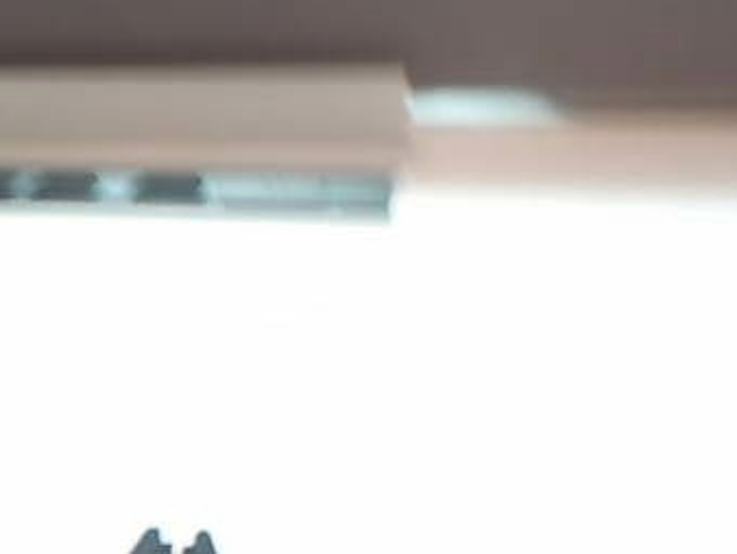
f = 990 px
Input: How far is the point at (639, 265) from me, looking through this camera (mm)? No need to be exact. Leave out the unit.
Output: 566
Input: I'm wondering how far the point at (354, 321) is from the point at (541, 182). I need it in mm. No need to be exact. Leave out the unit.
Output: 192
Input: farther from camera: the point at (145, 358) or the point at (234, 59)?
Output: point at (234, 59)
